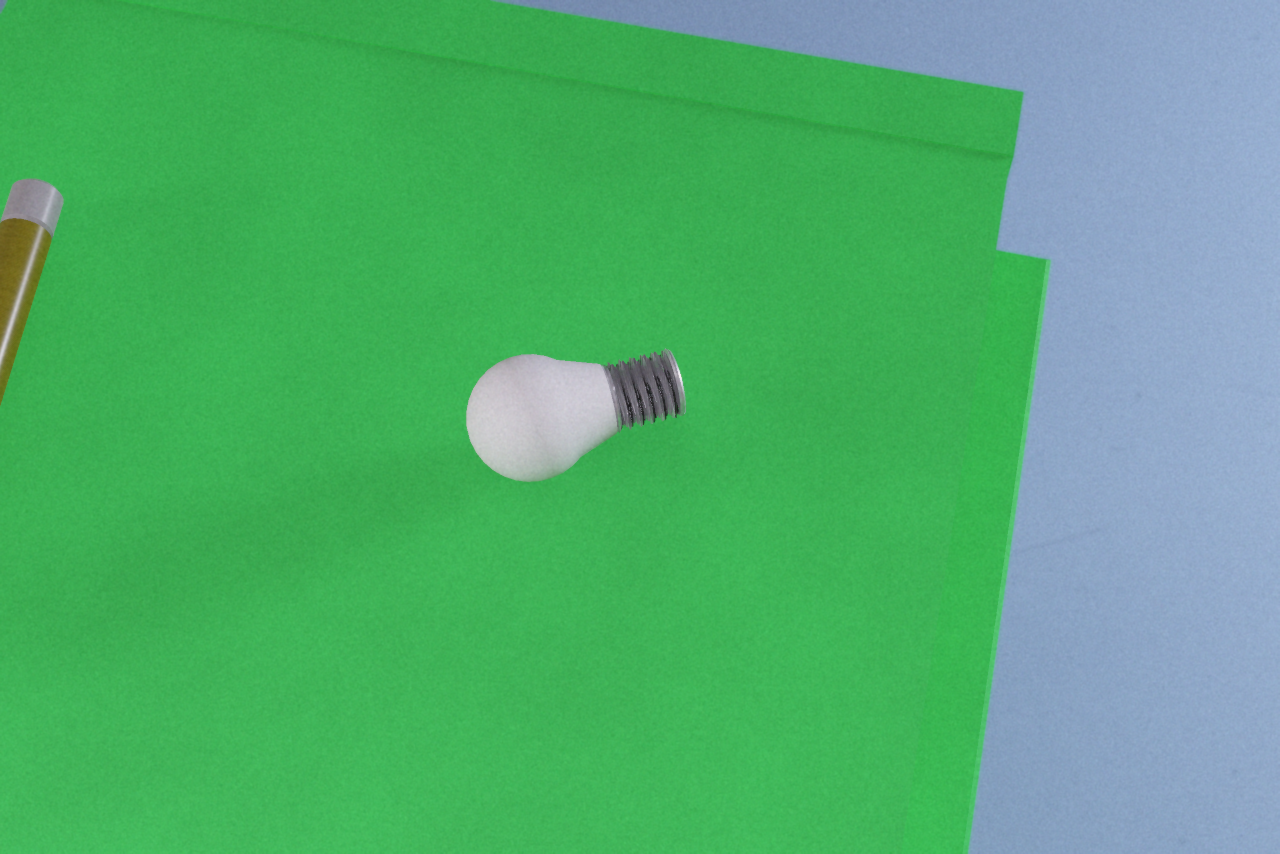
1. Range to the bulb at (565, 409)?
29.9 cm
2. what is distance of pixel (114, 238) to the camera
33.8 cm
3. how far is it pixel (114, 238) to the bulb at (565, 409)
9.8 cm
4. Pixel (1066, 18) vs pixel (898, 841): how much deeper into the scene is the first?
63.1 cm
5. Depth reading at pixel (121, 127)?
35.1 cm
6. Which sits further from the lens, pixel (1079, 645) or pixel (495, 88)?
Pixel (1079, 645)
7. Could you estimate how far pixel (465, 303) is from the camera?
33.1 cm
